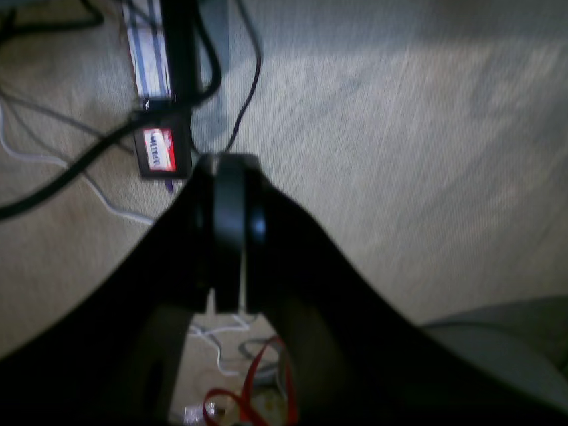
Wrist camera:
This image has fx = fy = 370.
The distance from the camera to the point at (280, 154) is 68.7 centimetres.
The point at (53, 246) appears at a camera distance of 73.4 centimetres.
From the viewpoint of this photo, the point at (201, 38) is 54.7 centimetres away.
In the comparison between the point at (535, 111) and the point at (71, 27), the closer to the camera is the point at (71, 27).
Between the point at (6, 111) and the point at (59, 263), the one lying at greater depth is the point at (59, 263).
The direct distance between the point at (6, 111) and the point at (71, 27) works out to 19.3 centimetres.
